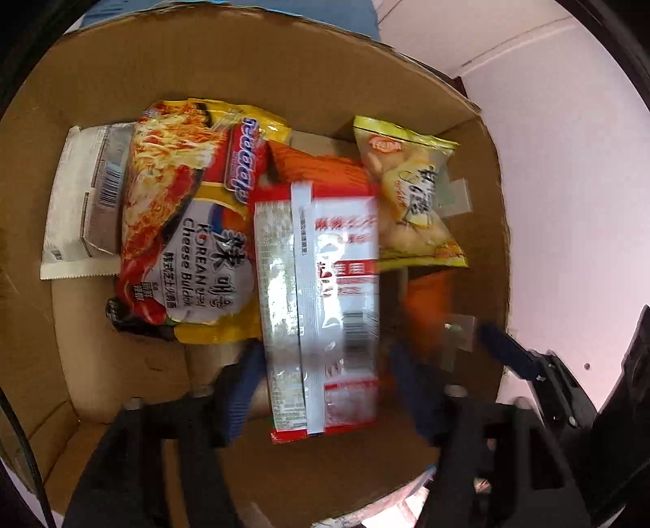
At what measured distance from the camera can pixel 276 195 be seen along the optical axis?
92 millimetres

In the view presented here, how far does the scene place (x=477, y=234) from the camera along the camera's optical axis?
155mm

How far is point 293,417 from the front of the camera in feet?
0.37

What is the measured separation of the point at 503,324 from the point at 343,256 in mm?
123

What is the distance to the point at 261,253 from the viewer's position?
9.6 centimetres

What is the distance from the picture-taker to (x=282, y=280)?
9.8 cm

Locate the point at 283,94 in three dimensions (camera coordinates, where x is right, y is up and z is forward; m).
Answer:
(-0.027, 0.122, 0.134)

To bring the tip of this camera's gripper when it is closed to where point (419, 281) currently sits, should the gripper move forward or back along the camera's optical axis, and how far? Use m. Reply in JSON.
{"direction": "forward", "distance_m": 0.060}

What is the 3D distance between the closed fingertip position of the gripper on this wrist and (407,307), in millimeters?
92

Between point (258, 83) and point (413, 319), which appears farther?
point (413, 319)

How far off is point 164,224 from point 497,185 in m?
0.21

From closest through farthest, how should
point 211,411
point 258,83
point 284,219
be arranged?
point 211,411 → point 284,219 → point 258,83

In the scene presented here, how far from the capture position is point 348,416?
11.5 cm

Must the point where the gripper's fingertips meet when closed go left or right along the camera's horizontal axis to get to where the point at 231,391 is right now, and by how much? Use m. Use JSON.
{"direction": "left", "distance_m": 0.030}

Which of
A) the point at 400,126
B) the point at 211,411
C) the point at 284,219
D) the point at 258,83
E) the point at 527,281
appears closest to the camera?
the point at 211,411

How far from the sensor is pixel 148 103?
0.11 meters

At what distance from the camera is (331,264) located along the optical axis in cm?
9.8

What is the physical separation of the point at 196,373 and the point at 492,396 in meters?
0.21

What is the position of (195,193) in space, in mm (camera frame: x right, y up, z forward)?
(-72, 46, 120)

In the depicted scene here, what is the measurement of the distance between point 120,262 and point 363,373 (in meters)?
0.15

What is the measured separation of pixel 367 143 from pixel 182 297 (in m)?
0.16

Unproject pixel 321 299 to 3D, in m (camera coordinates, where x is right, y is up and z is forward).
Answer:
(-0.001, -0.009, 0.100)

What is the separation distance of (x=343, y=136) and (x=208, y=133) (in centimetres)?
11.3

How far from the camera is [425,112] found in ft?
0.48

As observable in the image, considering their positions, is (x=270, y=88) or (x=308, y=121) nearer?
(x=270, y=88)

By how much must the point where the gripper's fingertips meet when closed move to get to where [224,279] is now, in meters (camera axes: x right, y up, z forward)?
(-0.056, 0.033, 0.004)

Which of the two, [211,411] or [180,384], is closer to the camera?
[211,411]
